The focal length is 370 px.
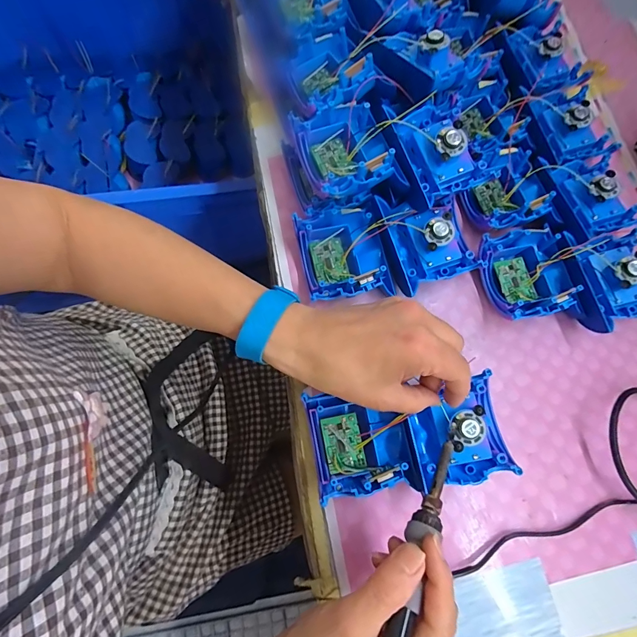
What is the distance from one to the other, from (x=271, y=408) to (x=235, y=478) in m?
0.100

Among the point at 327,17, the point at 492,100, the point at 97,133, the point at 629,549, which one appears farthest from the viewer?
the point at 97,133

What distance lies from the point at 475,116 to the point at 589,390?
30.0 cm

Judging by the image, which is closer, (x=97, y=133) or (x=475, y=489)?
(x=475, y=489)

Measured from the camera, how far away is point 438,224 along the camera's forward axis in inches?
13.05

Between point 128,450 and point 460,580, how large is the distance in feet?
0.931

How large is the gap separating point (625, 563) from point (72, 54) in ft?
3.606

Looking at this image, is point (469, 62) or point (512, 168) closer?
point (469, 62)

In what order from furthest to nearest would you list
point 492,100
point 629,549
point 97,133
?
point 97,133, point 492,100, point 629,549

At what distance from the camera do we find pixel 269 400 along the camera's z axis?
525 millimetres

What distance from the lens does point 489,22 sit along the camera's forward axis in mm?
412

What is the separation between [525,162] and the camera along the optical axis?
37.5 cm

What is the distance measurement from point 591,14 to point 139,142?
0.752 m

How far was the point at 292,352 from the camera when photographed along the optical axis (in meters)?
0.234

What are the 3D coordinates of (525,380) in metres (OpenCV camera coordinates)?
(0.190, 0.057, 0.340)

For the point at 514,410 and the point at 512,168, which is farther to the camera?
the point at 512,168

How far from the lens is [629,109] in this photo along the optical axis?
43.8 centimetres

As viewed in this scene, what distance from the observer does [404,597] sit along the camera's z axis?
0.677ft

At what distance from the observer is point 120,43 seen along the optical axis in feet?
2.347

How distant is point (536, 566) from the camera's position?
0.979 feet

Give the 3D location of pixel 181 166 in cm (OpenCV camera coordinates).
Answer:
(-26.9, -29.7, 72.4)

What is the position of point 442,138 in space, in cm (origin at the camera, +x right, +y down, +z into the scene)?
(10.6, -15.4, 31.7)

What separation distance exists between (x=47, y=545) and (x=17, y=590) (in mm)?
20
